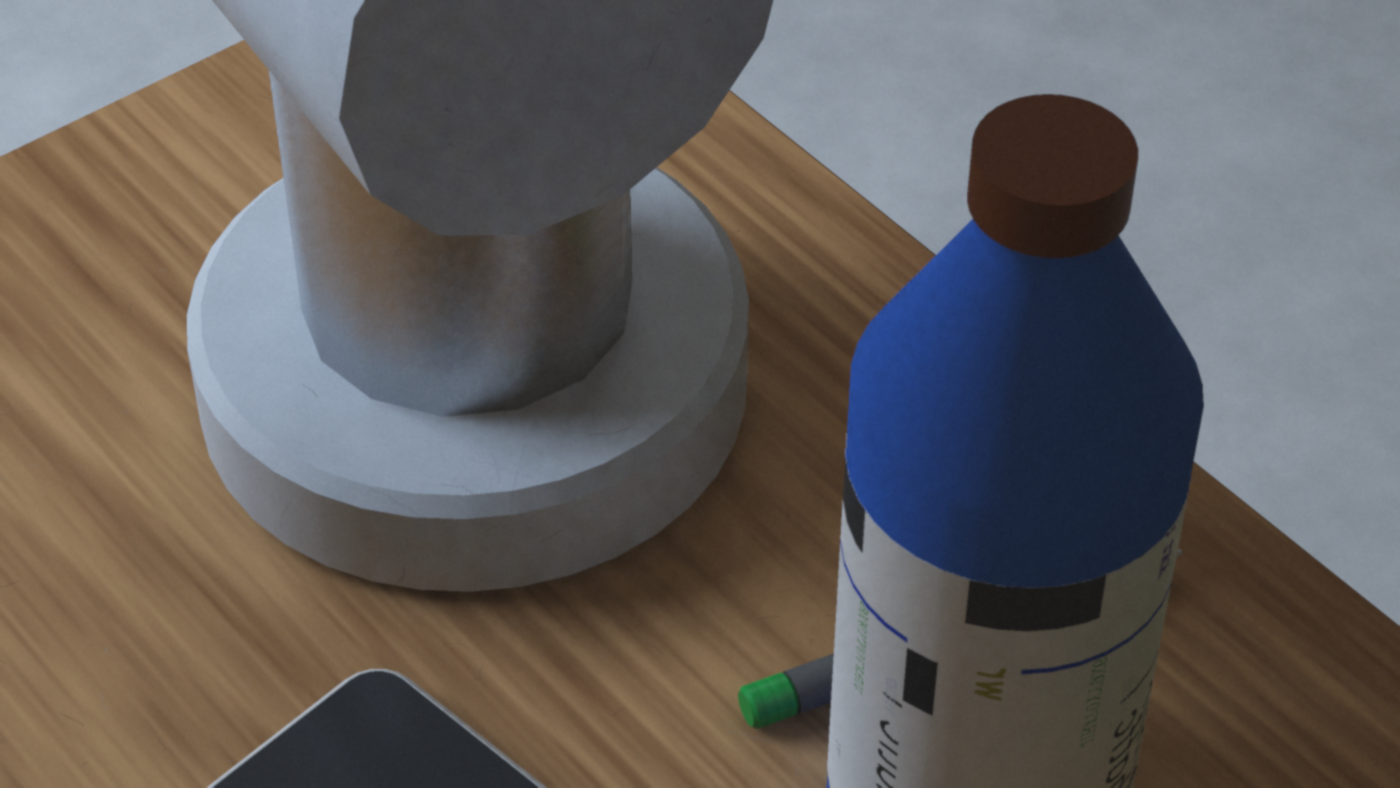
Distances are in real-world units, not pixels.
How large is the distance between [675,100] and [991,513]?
0.471 feet

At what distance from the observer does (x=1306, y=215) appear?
5.627ft

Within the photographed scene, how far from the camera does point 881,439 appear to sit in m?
0.56

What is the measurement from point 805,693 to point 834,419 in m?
0.10

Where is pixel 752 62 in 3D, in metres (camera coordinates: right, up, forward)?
(0.033, 0.205, 1.809)

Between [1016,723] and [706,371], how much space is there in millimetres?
160

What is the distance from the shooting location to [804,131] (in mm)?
1765

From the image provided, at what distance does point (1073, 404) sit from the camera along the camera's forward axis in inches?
21.28

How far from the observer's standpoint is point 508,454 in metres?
0.70

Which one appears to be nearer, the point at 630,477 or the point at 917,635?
the point at 917,635

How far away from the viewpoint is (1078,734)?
1.972 feet

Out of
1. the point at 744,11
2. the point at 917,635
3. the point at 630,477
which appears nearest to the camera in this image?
the point at 917,635

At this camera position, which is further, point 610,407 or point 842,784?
point 610,407

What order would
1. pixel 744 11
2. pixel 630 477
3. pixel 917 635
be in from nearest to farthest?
1. pixel 917 635
2. pixel 744 11
3. pixel 630 477

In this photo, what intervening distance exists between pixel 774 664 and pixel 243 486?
139mm

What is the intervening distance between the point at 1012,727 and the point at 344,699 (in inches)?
6.81

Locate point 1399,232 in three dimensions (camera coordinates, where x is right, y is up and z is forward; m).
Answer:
(0.409, 0.094, 1.705)

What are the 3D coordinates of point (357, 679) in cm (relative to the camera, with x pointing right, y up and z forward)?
(-8.1, -6.7, 68.9)

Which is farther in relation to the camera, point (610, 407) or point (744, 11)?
point (610, 407)

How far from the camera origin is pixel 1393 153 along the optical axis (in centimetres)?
175.3

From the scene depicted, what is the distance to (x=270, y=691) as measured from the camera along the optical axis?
0.70 metres

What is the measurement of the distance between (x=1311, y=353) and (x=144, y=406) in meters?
1.00

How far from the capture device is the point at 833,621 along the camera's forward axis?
0.71 meters
